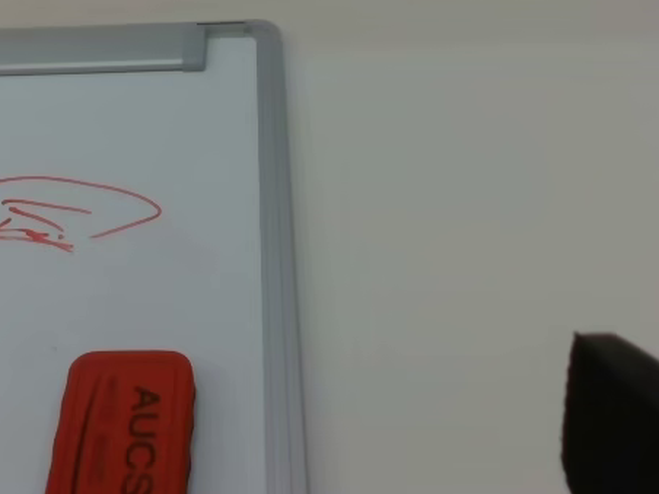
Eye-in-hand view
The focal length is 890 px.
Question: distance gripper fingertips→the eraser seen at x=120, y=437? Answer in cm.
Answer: 28.1

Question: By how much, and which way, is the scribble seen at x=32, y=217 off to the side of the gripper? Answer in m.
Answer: 0.096 to the left

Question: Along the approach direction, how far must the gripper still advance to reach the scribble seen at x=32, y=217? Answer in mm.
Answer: 337

